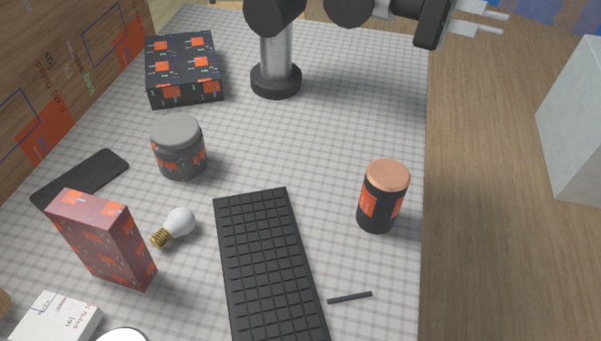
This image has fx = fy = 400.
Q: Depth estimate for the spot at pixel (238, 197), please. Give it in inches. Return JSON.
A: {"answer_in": 27.0}
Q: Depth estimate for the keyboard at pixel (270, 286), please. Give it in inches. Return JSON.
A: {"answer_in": 23.0}
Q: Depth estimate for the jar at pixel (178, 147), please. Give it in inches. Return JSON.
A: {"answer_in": 26.1}
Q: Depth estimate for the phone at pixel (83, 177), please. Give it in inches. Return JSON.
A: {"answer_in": 28.1}
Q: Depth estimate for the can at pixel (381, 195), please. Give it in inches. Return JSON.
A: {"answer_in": 23.1}
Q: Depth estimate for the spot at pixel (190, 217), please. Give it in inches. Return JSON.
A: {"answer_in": 24.9}
